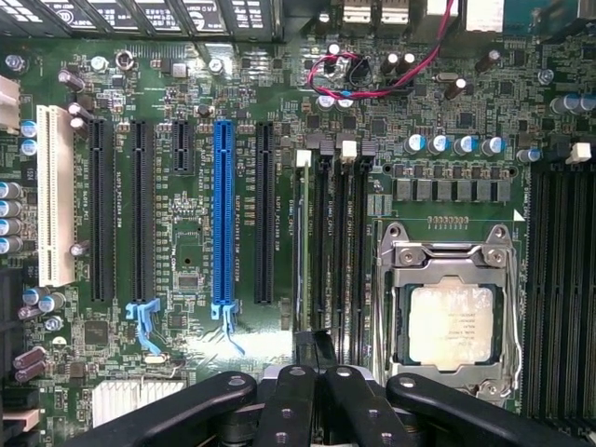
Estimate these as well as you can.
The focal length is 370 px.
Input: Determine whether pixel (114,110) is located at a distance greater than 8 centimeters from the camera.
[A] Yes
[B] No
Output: A
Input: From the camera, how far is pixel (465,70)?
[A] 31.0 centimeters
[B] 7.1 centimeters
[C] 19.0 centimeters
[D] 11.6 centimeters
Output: C
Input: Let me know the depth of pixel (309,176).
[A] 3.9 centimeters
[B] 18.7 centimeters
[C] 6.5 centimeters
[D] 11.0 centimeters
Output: B
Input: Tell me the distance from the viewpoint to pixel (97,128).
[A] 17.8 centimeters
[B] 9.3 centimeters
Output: A
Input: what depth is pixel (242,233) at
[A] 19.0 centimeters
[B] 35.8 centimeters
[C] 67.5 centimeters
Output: A
